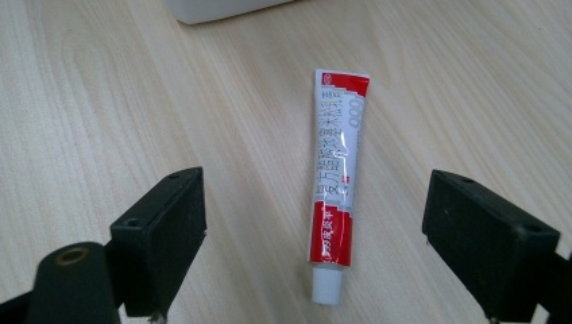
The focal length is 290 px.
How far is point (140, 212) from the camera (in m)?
0.07
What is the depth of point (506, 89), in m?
0.21
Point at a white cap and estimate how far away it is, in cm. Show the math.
Location: (327, 289)
Edge pixels: (327, 269), (327, 304)
Size in pixels = 304 - 269 = 35 px
Physical size ~ 1.6 cm
Depth = focal length * physical size / size in pixels = 290 * 1.6 / 35 = 13.3 cm
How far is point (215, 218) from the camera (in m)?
0.15
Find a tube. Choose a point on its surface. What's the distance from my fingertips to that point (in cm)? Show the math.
Where the fingertips would meet: at (308, 179), depth ~ 11.2 cm
Tube: at (340, 92), depth ~ 17.3 cm
Forward = object depth - fingertip depth = 17.3 - 11.2 = 6.1 cm
Right of the fingertips ~ 2.4 cm
Down from the fingertips ~ -4.7 cm
Straight-line distance = sqrt(forward**2 + right**2 + down**2) = sqrt(6.1**2 + 2.4**2 + (-4.7)**2) = 8.1 cm
